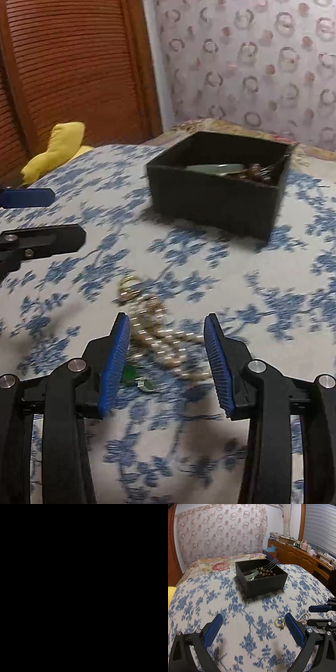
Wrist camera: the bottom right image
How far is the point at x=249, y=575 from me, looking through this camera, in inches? 10
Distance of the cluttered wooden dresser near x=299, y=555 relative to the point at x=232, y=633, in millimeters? 1605
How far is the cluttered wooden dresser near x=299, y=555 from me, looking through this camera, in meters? 1.23
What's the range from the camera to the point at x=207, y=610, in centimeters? 18
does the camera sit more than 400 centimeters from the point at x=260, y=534 No.
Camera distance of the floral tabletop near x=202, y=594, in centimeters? 22
